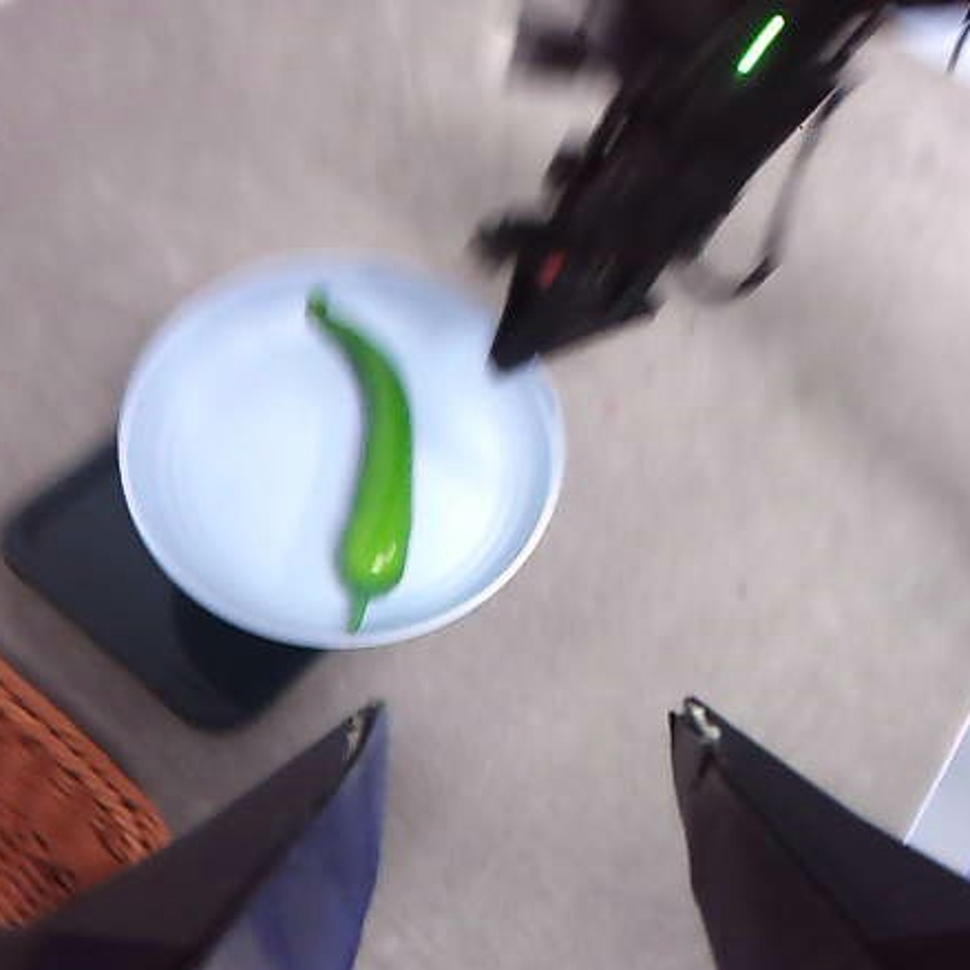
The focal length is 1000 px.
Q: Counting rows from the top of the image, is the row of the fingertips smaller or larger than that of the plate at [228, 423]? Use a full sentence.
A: The row number is larger for the fingertips.
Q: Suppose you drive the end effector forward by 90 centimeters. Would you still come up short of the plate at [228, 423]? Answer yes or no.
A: No.
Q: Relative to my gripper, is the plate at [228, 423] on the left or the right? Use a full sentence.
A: Horizontally, the plate at [228, 423] is offset from the gripper to the left.
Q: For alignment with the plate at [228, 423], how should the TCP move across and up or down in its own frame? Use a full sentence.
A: Aligning the claw with the plate at [228, 423] in the gripper's frame takes 15.0 centimeters to the left and 5.1 centimeters down.
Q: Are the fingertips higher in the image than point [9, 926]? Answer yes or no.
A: Yes.
